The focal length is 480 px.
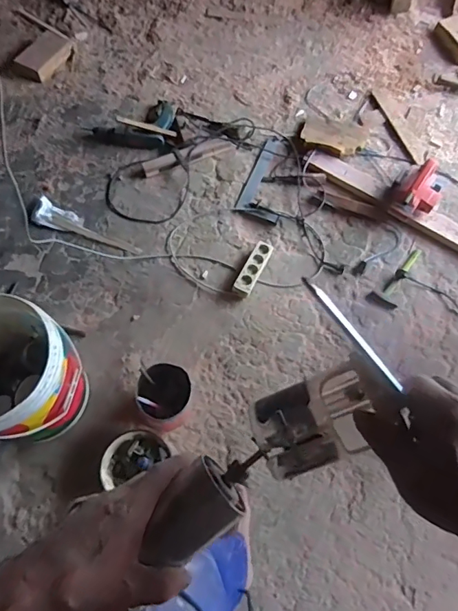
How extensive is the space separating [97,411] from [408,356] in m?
0.94

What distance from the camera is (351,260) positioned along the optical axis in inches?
62.16

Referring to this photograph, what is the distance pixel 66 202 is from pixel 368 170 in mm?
1064

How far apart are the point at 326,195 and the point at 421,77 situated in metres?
0.72

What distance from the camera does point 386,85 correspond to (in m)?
1.88

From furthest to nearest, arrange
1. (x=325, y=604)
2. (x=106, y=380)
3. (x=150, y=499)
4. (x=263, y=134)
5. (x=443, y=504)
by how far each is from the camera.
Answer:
(x=263, y=134), (x=106, y=380), (x=325, y=604), (x=150, y=499), (x=443, y=504)

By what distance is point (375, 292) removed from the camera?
5.020ft

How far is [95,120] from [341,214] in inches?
38.55

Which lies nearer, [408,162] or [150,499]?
[150,499]

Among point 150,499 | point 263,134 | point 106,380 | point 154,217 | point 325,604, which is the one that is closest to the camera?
point 150,499

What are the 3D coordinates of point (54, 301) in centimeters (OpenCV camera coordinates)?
(-54.2, -1.2, 147.8)

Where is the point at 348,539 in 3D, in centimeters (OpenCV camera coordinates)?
(31.2, 61.3, 124.3)

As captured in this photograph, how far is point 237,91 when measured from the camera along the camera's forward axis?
183.9cm

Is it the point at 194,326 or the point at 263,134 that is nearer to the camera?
the point at 194,326

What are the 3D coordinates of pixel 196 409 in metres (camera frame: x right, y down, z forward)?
(-0.093, 0.293, 1.347)

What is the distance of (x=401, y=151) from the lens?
174.4cm

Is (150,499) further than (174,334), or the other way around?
(174,334)

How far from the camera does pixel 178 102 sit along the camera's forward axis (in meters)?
1.82

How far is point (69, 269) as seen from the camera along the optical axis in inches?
59.77

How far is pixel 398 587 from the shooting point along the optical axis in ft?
3.95

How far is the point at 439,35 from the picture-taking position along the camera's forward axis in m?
1.94

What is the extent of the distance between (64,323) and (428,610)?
4.102ft

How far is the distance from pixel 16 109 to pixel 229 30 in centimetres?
92.0
